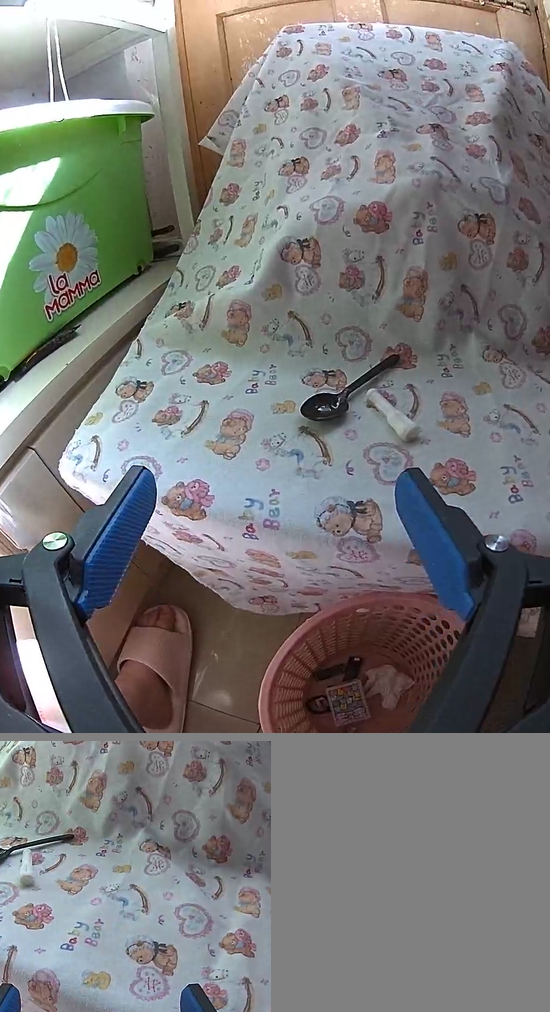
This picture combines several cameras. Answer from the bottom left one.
Question: At what distance from the camera does point 119,791 appear?
Answer: 30.8 centimetres

Question: How far back from the lens is point 114,965?
Answer: 18.5 centimetres

Question: What's the z-distance of point 40,953 from the camera?
Answer: 18.4 centimetres

Question: Is point 36,900 less than 50 centimetres from the camera?
Answer: Yes

Question: From the camera, how far is point 217,907?
Answer: 24.9 centimetres

Question: Which of point 252,1005 and point 85,850 is at the greater distance from the camera?
Answer: Point 85,850

